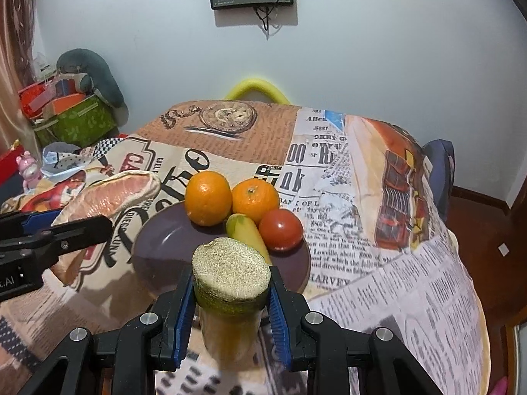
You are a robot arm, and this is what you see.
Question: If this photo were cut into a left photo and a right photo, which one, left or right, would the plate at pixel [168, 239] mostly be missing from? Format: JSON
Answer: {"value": "right"}

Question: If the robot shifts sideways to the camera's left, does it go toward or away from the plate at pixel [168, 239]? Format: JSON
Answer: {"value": "toward"}

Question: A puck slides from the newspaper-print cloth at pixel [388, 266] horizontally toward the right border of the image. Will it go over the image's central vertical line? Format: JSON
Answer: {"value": "no"}

